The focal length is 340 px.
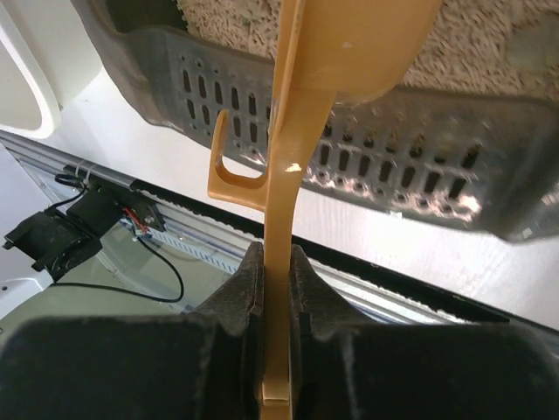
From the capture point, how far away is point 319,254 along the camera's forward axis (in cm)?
37.4

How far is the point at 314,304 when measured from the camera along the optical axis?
8.9 centimetres

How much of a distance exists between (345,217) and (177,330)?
280 millimetres

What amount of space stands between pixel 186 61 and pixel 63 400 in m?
0.169

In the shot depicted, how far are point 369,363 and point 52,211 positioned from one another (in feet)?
1.825

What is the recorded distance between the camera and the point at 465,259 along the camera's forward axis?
26.9 centimetres

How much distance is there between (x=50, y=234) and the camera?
44.8 centimetres

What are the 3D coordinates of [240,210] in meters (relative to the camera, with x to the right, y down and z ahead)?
(-0.048, 0.001, 0.391)

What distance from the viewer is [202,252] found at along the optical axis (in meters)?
0.523

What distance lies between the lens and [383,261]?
0.323m

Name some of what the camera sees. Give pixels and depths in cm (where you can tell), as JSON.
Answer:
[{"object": "slotted grate strip", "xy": [410, 167], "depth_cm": 14.6}, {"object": "small hook", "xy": [229, 175]}]

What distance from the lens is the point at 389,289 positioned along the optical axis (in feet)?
1.147

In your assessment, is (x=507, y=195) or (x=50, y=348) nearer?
(x=50, y=348)

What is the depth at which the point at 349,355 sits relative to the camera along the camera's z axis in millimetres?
42

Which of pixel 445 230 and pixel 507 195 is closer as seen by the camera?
pixel 507 195

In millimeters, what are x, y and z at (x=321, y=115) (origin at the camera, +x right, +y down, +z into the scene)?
(11, -26, 93)

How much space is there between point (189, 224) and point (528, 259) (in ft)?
1.274

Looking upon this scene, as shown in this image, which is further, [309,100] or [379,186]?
[379,186]
